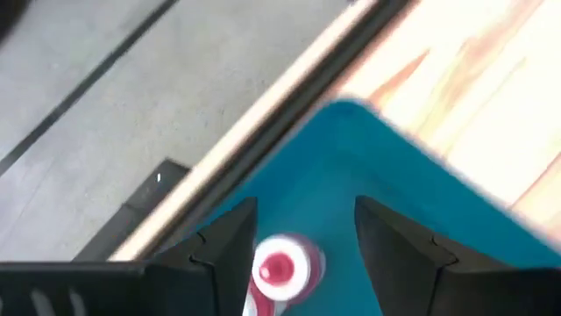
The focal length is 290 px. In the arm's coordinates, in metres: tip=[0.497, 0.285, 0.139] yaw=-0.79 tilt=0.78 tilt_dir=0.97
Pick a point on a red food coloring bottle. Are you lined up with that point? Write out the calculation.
Red food coloring bottle: at (280, 267)
Where the gripper would land if lowered vertically: (325, 249)
Error right in the image: about -0.016 m
Error up in the image: about -0.019 m
Image right, in the arm's axes = (cos(yaw), sin(yaw)) = (cos(-0.79), sin(-0.79)) = (0.704, -0.710)
Image up, in the arm's axes = (-sin(yaw), cos(yaw)) = (0.710, 0.704)
Move = error right * image right + error up * image up = -0.016 * (0.704, -0.710) + (-0.019) * (0.710, 0.704) = (-0.025, -0.002) m
Target = tip + move = (0.497, 0.285) + (-0.025, -0.002) = (0.472, 0.283) m
Distance to move = sqrt((-0.025)^2 + (-0.002)^2) = 0.025 m
Lined up (within 0.02 m)? 0.025 >= 0.02, so no
